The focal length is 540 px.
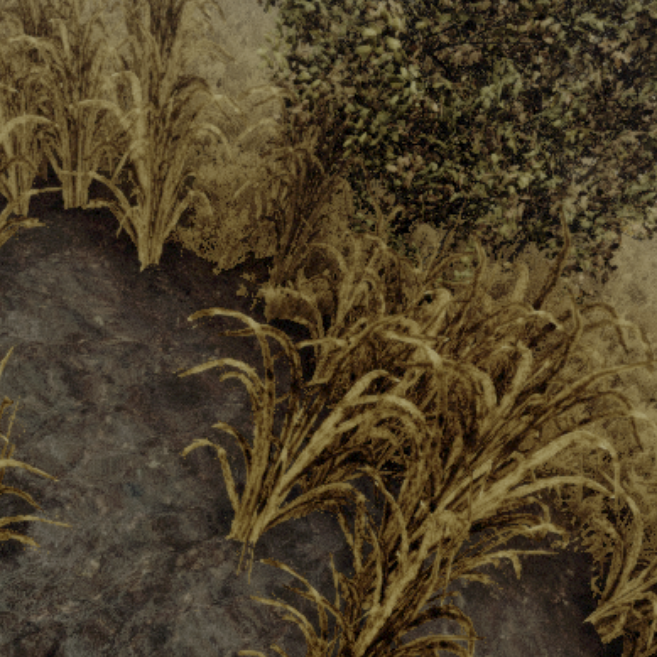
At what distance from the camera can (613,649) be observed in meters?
3.22

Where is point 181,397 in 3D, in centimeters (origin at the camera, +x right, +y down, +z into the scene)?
(-92, 43, 358)

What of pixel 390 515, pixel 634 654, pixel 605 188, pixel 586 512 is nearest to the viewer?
pixel 390 515

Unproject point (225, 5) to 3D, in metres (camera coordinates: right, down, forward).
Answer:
(-1.53, -4.91, 8.17)

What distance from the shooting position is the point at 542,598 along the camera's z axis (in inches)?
131

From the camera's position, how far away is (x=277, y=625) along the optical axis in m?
2.81

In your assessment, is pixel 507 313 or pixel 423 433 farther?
pixel 507 313

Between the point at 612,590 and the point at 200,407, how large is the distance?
2755 millimetres

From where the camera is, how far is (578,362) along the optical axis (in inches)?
190

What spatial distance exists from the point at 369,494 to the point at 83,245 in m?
2.82

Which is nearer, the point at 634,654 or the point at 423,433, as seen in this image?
the point at 423,433

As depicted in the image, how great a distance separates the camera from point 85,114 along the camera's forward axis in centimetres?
402

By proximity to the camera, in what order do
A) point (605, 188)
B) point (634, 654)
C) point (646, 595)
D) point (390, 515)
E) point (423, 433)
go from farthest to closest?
point (605, 188)
point (634, 654)
point (646, 595)
point (390, 515)
point (423, 433)

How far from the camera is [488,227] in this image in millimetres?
4282

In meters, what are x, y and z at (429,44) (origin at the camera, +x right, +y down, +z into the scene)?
(0.68, -1.88, 3.44)

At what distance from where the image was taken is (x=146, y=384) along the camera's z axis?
11.8 feet

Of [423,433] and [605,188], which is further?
[605,188]

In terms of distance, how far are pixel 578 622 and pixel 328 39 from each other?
4293 millimetres

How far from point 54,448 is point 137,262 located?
5.47ft

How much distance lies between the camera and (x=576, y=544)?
3.67m

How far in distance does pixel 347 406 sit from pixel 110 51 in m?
2.91

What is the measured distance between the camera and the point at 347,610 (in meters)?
2.56

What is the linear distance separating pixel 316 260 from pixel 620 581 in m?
3.22
